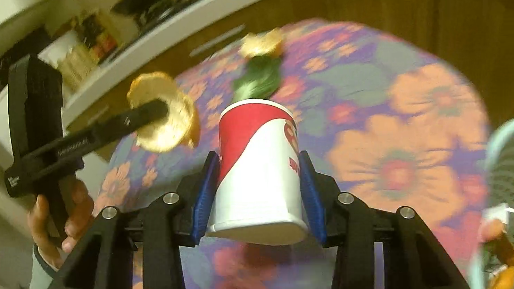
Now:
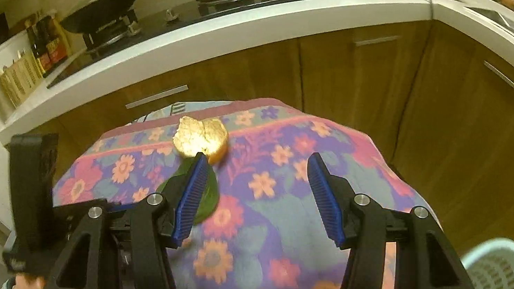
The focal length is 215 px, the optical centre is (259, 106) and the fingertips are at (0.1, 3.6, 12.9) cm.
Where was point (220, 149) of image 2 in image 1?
[278, 48]
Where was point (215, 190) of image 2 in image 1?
[279, 75]
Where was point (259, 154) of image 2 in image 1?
[310, 49]
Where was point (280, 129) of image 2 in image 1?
[323, 33]
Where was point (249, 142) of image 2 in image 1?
[301, 44]
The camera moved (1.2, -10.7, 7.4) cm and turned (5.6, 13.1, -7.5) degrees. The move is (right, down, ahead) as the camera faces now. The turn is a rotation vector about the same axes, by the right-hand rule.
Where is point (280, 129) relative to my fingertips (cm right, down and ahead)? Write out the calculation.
Same point in image 1: (323, 33)
Lens distortion: too large to triangulate
Depth by eye: about 27.9 cm
Right of the camera = (x - centre x) * depth / focal length = (280 - 259) * 27.9 / 215 = 2.7 cm
Down from the camera = (y - centre y) * depth / focal length = (129 - 106) * 27.9 / 215 = 3.0 cm
From the fingertips = (right, down, depth) - fingertips = (2.7, 3.0, 27.9) - (0.1, 3.6, 12.9) = (2.6, -0.6, 15.0) cm
Between the fingers? no
